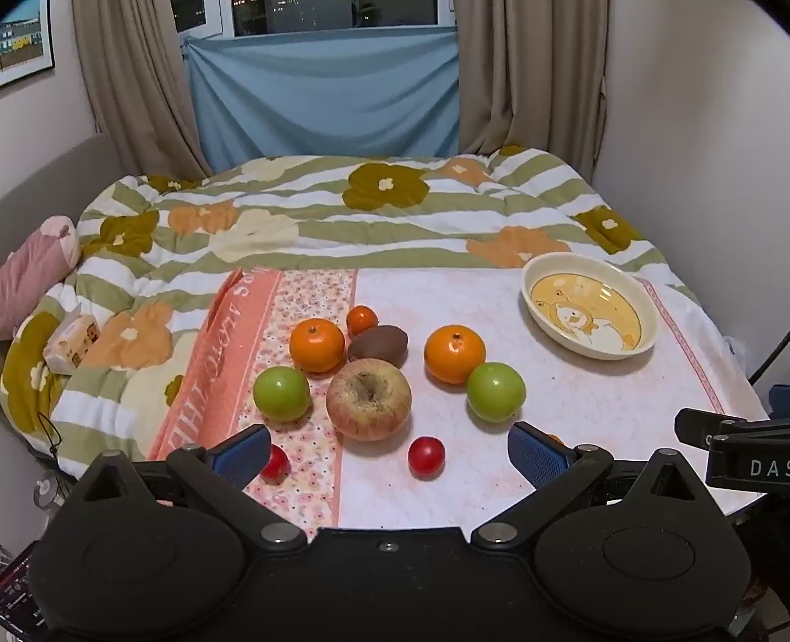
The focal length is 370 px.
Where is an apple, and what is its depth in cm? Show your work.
Location: (369, 397)
Opposite edges: (326, 400), (411, 400)
Apparent size = 411 - 326 = 85 px
Actual size: about 7.1 cm
Depth = focal length * actual size / apparent size = 370 * 7.1 / 85 = 30.9 cm
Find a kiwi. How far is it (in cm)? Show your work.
Location: (382, 341)
Opposite edges: (351, 341), (406, 347)
Apparent size = sqrt((406 - 351)^2 + (347 - 341)^2) = 55 px
Actual size: about 5.7 cm
Depth = focal length * actual size / apparent size = 370 * 5.7 / 55 = 38.3 cm
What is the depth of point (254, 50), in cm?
108.7
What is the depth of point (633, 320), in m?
0.421
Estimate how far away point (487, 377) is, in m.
0.321
